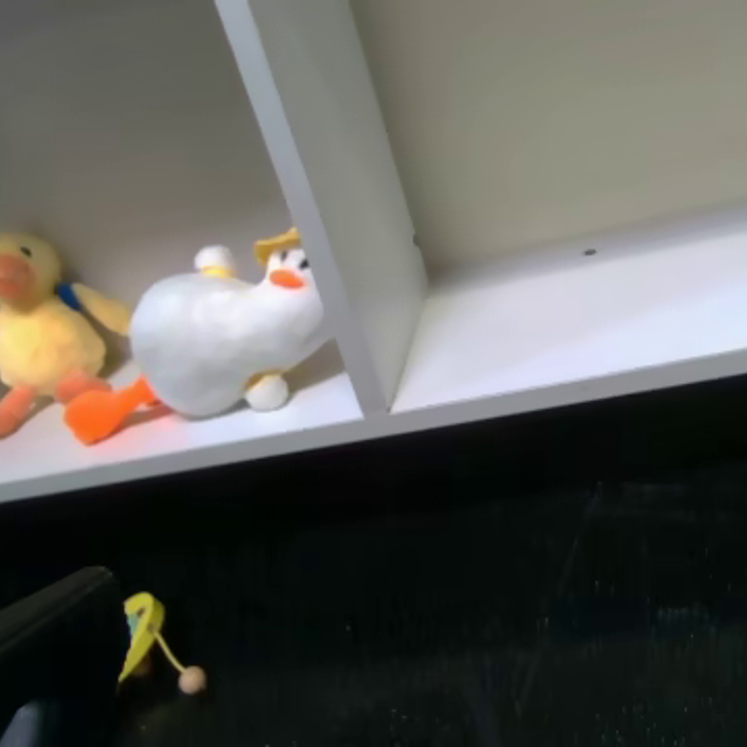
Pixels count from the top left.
Listing them left to right as the camera sees them, which should I name first, the yellow plush duck located at (x=44, y=339) or the white plush duck located at (x=225, y=333)?
=> the yellow plush duck
Loading items starting from the right side of the image, is the white plush duck located at (x=225, y=333) loaded before or after the yellow plush duck located at (x=44, y=339)?
=> before
